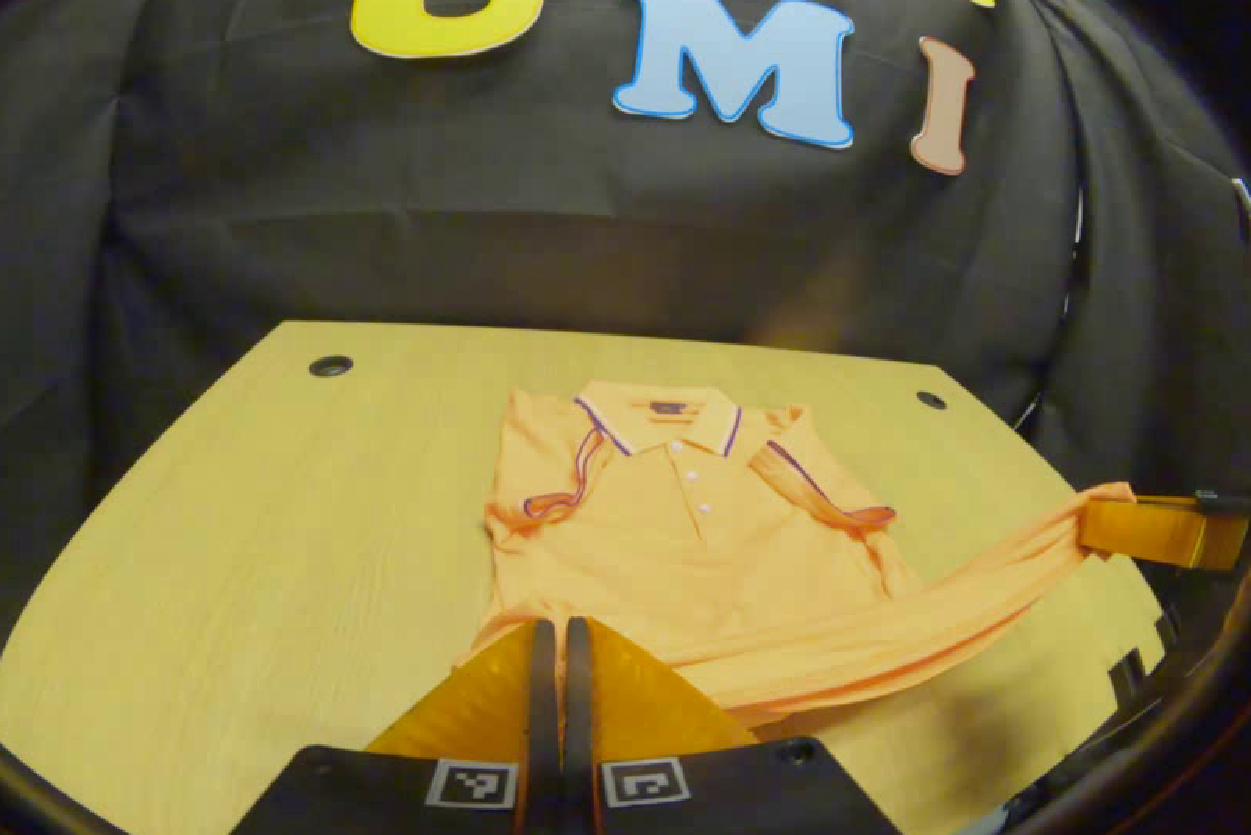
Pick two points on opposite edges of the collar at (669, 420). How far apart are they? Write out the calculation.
Actual size: about 16.6 cm
Endpoints: (592, 416), (740, 425)
Size in pixels = sqrt((740 - 592)^2 + (425 - 416)^2) = 148 px
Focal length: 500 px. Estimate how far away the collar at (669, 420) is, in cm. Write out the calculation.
Distance from the camera = focal length * actual size / size in pixels = 500 * 16.6 / 148 = 56.1 cm
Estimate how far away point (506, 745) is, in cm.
7.6
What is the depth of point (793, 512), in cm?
41.0
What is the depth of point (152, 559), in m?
0.30
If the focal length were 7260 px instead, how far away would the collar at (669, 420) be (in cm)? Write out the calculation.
Distance from the camera = focal length * actual size / size in pixels = 7260 * 16.6 / 148 = 814.3 cm
